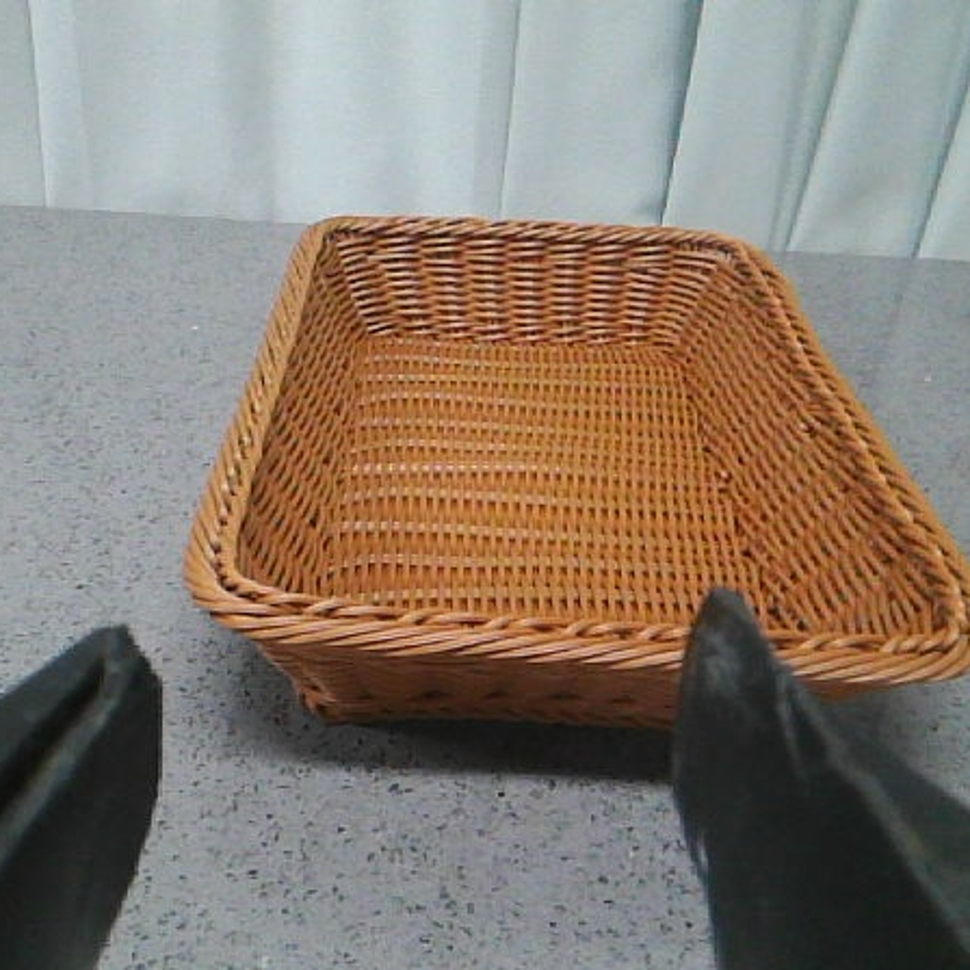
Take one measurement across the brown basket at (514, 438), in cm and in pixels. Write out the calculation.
Actual size ≈ 24.2 cm
Edges: (215, 466), (907, 480)
Size in the image = √((907 - 215)² + (480 - 466)²) = 692 px
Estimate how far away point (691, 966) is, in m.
0.288
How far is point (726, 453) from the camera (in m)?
0.482
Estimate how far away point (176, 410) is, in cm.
52.3
